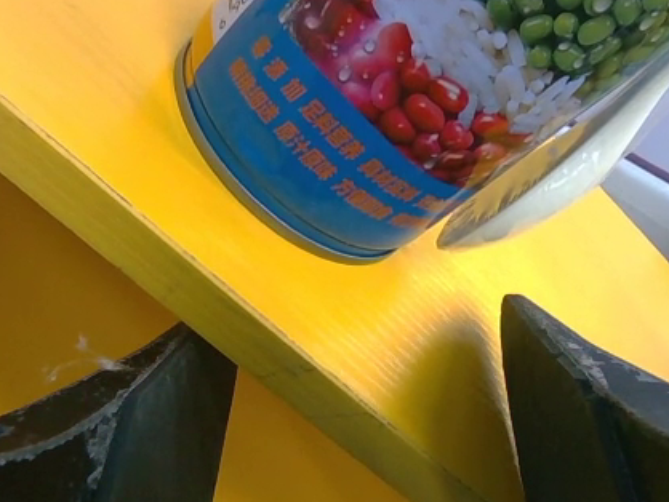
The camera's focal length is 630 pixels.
A string stretched from point column 607, row 7 to point column 564, row 114 would measure 2.2 centimetres.
Looking through the camera, point column 392, row 141 is about 10.8 centimetres away.
Looking through the camera, point column 328, row 434 is about 12.0 centimetres away.
